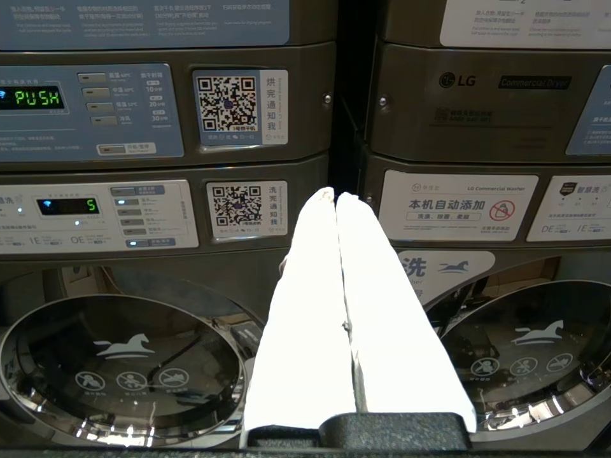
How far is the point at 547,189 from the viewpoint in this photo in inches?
21.47

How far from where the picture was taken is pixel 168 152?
47.9cm

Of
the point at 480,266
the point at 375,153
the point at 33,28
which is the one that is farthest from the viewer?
the point at 480,266

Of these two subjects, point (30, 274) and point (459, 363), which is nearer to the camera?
point (30, 274)

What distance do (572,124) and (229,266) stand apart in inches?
18.46

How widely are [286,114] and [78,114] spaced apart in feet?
0.73

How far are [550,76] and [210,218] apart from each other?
1.400 ft

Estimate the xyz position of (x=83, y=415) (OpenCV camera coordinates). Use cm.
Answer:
(-44.3, 37.1, 81.7)

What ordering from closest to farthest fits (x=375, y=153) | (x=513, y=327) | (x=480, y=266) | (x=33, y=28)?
(x=33, y=28)
(x=375, y=153)
(x=480, y=266)
(x=513, y=327)

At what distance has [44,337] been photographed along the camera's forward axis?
690mm

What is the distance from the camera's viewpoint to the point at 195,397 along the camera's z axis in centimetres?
81.0

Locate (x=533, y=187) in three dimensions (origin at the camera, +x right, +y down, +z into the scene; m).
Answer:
(0.295, -0.053, 0.545)

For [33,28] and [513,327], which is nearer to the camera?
[33,28]

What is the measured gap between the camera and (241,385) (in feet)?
2.61

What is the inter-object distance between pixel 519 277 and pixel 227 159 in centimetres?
48.3

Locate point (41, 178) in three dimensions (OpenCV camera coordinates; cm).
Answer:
(-31.1, -6.0, 48.4)

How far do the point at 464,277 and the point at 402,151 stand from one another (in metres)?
0.24

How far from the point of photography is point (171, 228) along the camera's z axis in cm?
54.5

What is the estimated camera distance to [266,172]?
51.9 cm

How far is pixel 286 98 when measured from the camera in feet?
1.53

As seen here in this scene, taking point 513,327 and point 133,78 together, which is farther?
point 513,327

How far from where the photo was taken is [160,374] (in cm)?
75.9

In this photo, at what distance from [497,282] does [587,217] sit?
155mm
